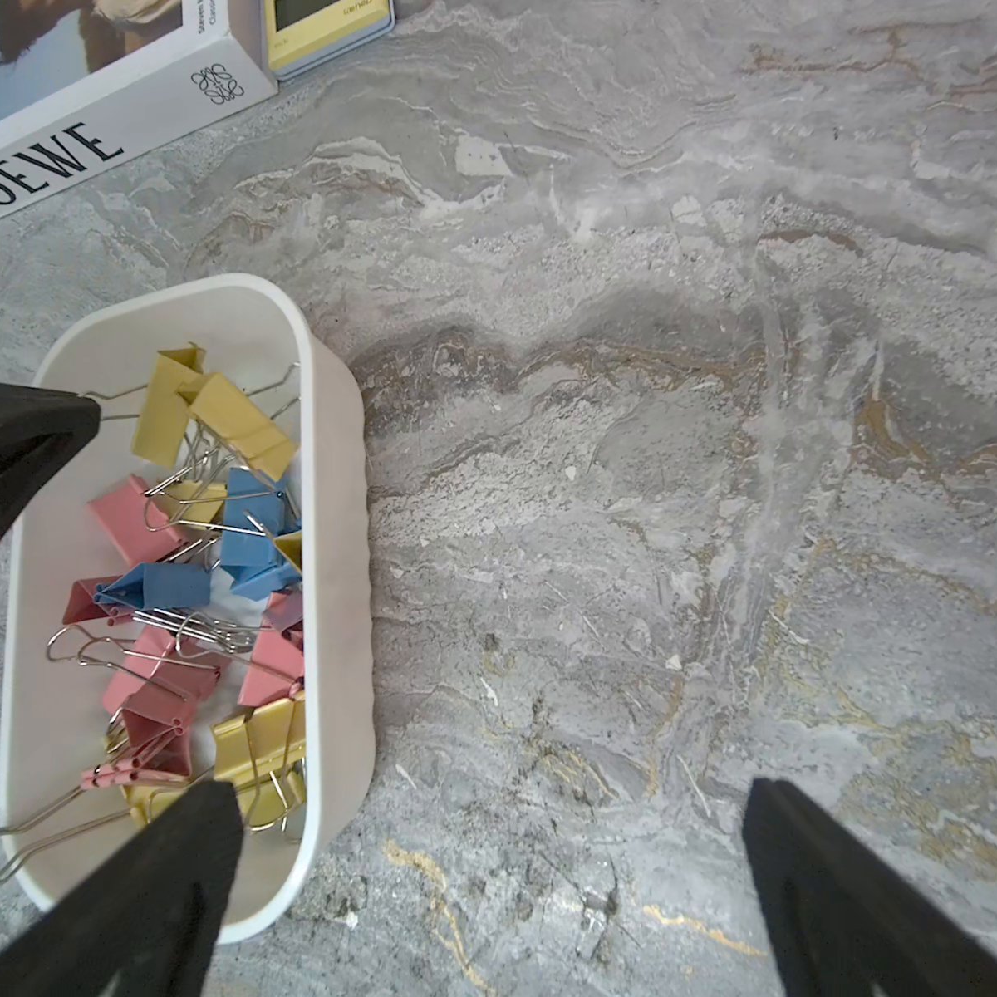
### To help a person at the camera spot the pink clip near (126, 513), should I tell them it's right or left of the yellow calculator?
left

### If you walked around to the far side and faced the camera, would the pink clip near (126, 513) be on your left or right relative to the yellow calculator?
right

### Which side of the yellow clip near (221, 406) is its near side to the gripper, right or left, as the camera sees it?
right

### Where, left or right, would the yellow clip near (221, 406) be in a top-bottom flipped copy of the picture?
left

